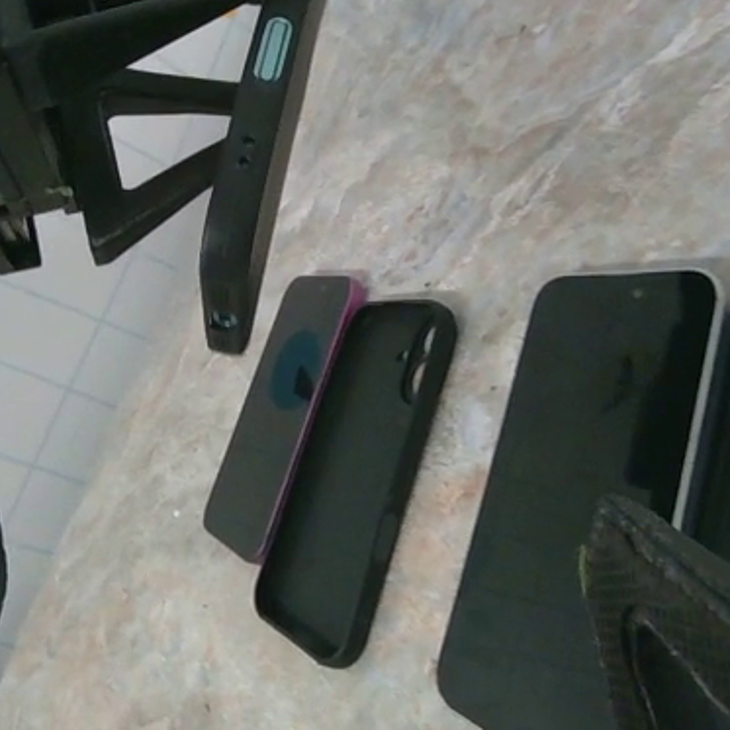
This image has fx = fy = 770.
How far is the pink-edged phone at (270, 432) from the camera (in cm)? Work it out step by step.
Real span ≈ 14.5 cm
Endpoints: (227, 544), (332, 276)
Span in pixels = sqrt((332 - 227)^2 + (544 - 276)^2) = 288 px
Depth = focal length * real span / span in pixels = 770 * 14.5 / 288 = 38.8 cm
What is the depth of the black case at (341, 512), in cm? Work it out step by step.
Real span ≈ 15.0 cm
Endpoints: (301, 646), (405, 301)
Span in pixels = sqrt((405 - 301)^2 + (646 - 301)^2) = 360 px
Depth = focal length * real span / span in pixels = 770 * 15.0 / 360 = 32.1 cm
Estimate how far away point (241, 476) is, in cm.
39.4
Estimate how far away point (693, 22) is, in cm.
28.4
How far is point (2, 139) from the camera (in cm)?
16.2
